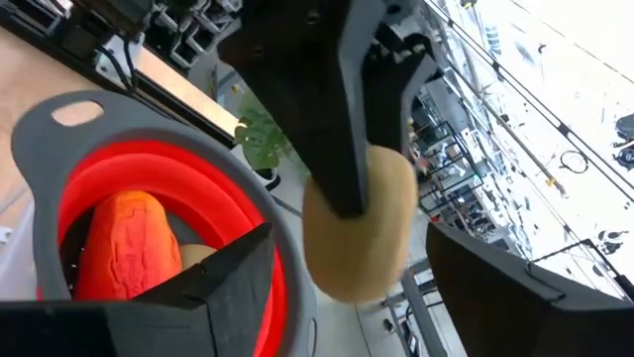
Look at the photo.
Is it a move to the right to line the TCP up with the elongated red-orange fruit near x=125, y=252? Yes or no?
no
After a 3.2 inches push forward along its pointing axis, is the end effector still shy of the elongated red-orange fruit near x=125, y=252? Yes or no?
no
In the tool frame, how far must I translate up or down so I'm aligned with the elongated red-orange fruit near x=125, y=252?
1.9 inches down
